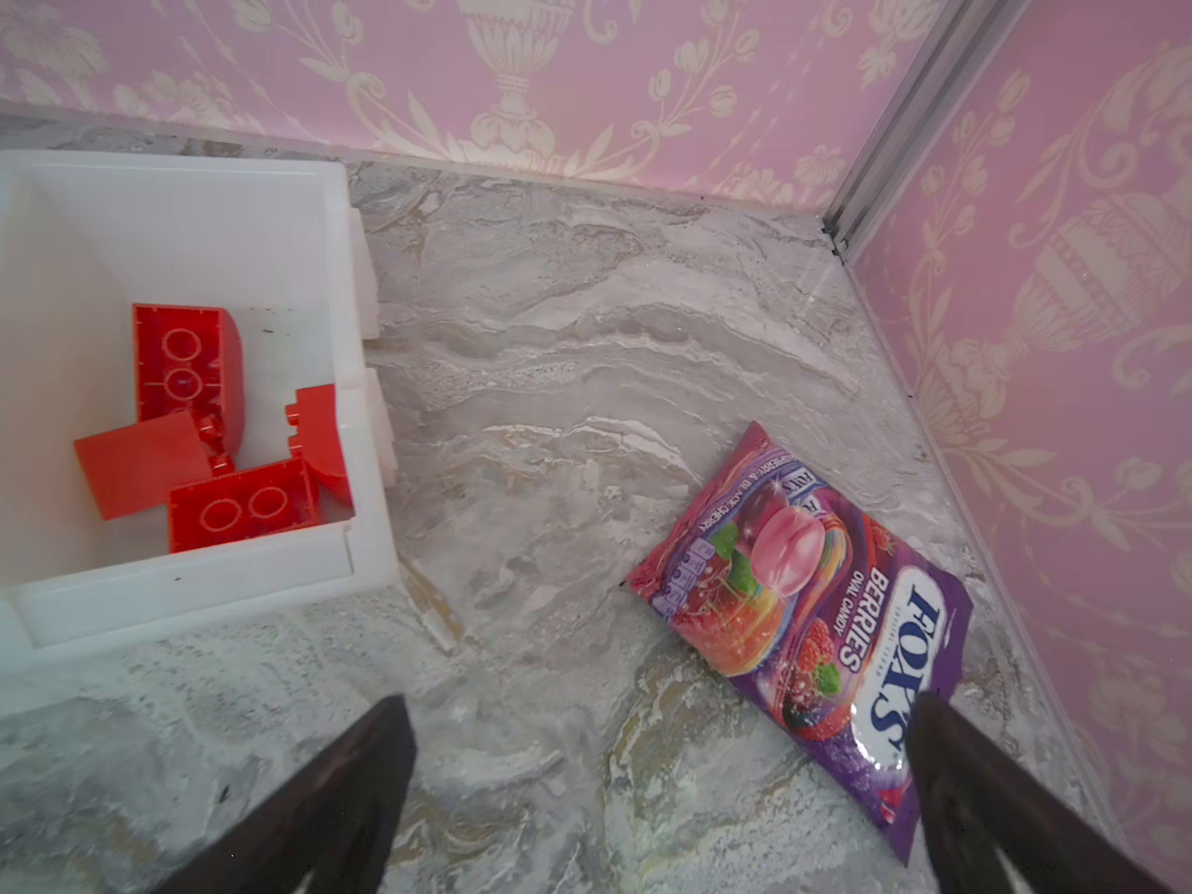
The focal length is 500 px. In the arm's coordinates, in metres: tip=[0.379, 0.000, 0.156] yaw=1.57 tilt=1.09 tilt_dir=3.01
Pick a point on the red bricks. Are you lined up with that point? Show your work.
Red bricks: pixel (191, 433)
Spot straight below the gripper: (570, 771)
Error right in the image ≈ -0.168 m
Error up in the image ≈ 0.109 m
Image right, in the arm's axes = (cos(yaw), sin(yaw)) = (cos(1.57), sin(1.57)) = (0.001, 1.000)
Image up, in the arm's axes = (-sin(yaw), cos(yaw)) = (-1.000, 0.001)
Move = error right × image right + error up × image up = -0.168 × (0.001, 1.000) + 0.109 × (-1.000, 0.001) = (-0.109, -0.168) m
Target = tip + move = (0.379, 0.000) + (-0.109, -0.168) = (0.270, -0.168) m
Length of the move = √((-0.109)² + (-0.168)²) = 0.200 m
Lined up (within 0.02 m)? 0.200 ≥ 0.02, so no
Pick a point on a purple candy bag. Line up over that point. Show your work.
Purple candy bag: pixel (810, 626)
Spot straight below the gripper: (570, 771)
Error right in the image ≈ 0.102 m
Error up in the image ≈ 0.051 m
Image right, in the arm's axes = (cos(yaw), sin(yaw)) = (cos(1.57), sin(1.57)) = (0.001, 1.000)
Image up, in the arm's axes = (-sin(yaw), cos(yaw)) = (-1.000, 0.001)
Move = error right × image right + error up × image up = 0.102 × (0.001, 1.000) + 0.051 × (-1.000, 0.001) = (-0.051, 0.102) m
Target = tip + move = (0.379, 0.000) + (-0.051, 0.102) = (0.328, 0.102) m
Length of the move = √((-0.051)² + 0.102²) = 0.114 m
Lined up before the move (within 0.02 m)? 0.114 ≥ 0.02, so no
